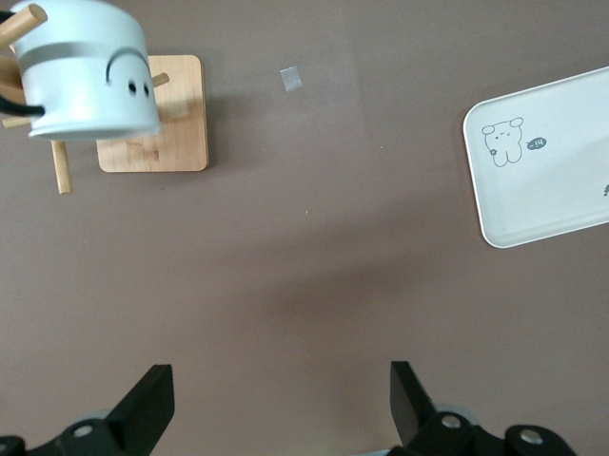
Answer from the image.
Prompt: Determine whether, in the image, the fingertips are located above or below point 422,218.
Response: The fingertips appear below point 422,218 in the image.

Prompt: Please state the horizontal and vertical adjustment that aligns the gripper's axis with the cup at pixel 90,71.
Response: You'd move 5.4 in to the left and 6.4 in up.

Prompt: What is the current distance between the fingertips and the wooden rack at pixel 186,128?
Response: Estimated at 17.5 in.

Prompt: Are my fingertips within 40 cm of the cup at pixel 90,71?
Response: Yes

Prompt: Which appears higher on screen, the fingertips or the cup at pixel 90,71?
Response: In the photo, the cup at pixel 90,71 appears higher than the fingertips.

